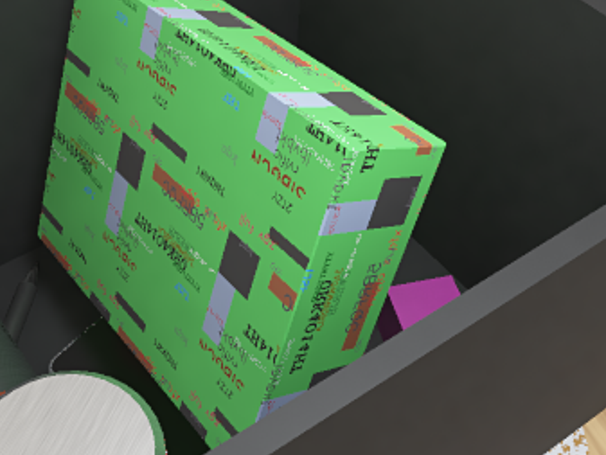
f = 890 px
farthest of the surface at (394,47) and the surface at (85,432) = The surface at (394,47).
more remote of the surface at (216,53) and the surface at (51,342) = The surface at (51,342).
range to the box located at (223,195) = 0.373 metres.
